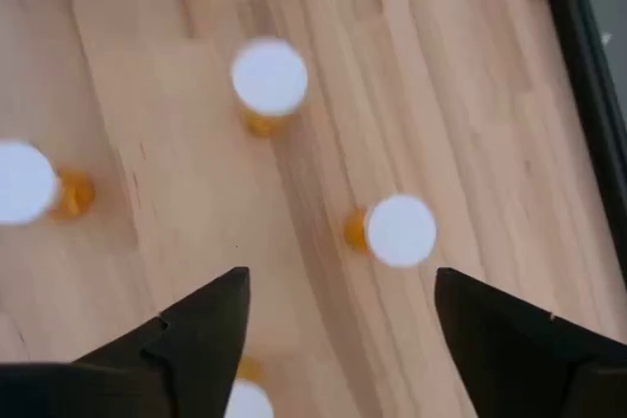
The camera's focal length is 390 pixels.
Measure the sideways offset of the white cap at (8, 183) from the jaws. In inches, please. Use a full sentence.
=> In the left-right direction, the white cap at (8, 183) is displaced from the claw by 6.7 inches to the left.
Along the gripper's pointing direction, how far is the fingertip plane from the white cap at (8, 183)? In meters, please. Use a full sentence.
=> The forward offset of the white cap at (8, 183) from the gripper's fingertips along the gripper's pointing direction is 0.098 meters.
